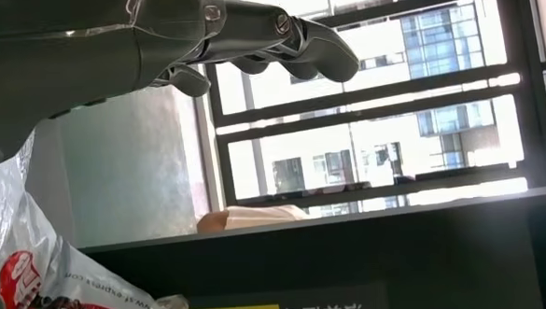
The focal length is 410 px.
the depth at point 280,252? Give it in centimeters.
29.0 cm
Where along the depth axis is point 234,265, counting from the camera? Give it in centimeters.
29.8 cm
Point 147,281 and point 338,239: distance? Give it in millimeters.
152 mm
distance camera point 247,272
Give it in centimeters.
29.6 cm
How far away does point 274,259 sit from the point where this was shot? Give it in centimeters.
29.1 cm
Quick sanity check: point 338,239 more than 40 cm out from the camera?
No
